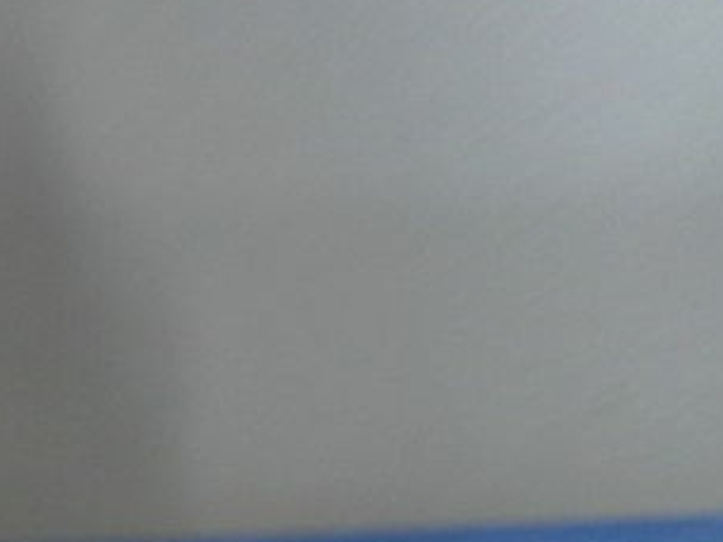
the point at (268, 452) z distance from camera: 24.8 cm
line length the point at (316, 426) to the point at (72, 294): 6.3 cm
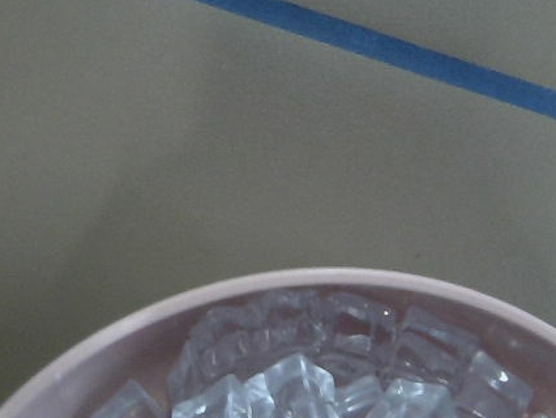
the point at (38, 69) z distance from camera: 22.1 cm
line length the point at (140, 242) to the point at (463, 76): 13.8 cm
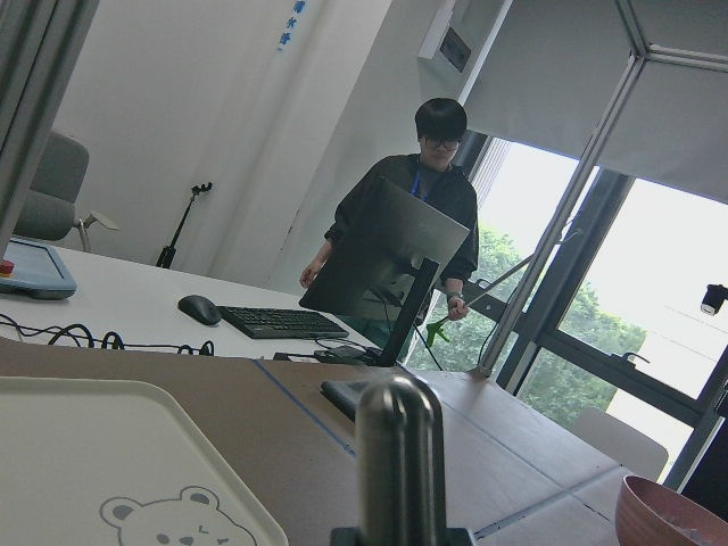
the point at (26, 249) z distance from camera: 103.0 cm
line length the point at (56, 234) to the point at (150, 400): 192.4 cm
